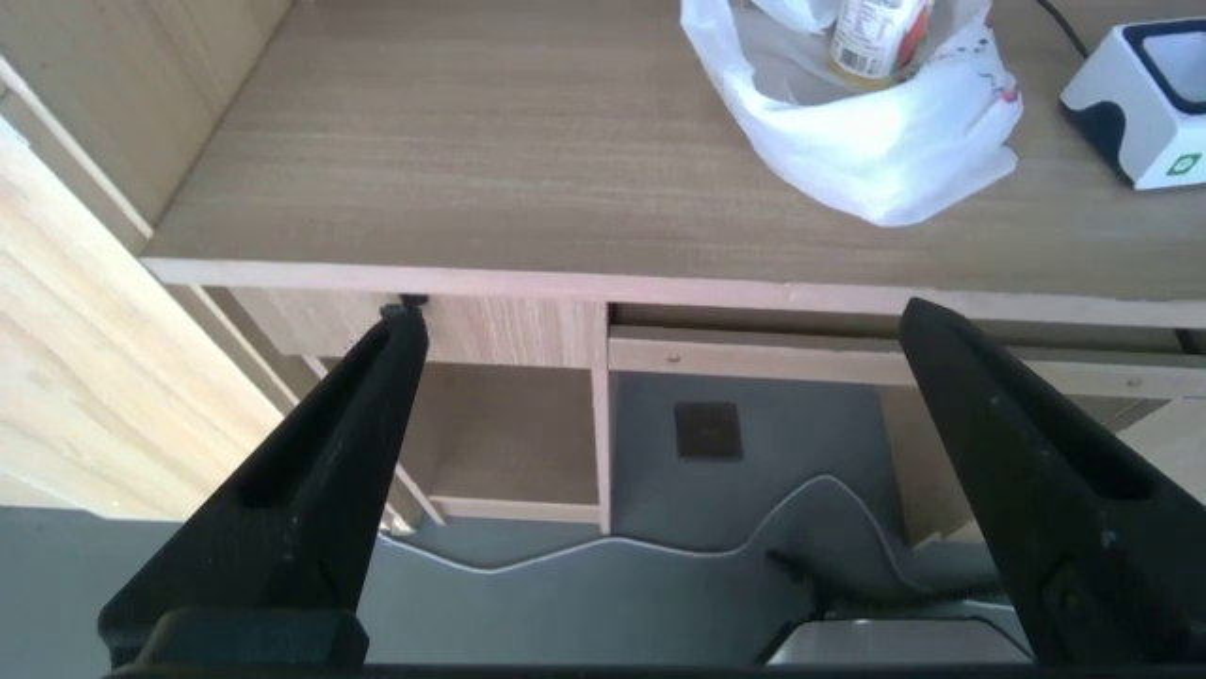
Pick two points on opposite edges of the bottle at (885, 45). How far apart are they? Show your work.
Real span: about 6.5 cm
Opposite edges: (831, 45), (920, 45)
Span in pixels = 920 - 831 = 89 px
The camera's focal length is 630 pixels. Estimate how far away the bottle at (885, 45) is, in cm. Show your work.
Distance = focal length * real span / span in pixels = 630 * 6.5 / 89 = 46.0 cm
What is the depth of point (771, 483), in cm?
104.7
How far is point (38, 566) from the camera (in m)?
1.02
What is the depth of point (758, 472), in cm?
105.8
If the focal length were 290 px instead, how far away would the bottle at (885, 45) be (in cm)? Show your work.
Distance = focal length * real span / span in pixels = 290 * 6.5 / 89 = 21.2 cm
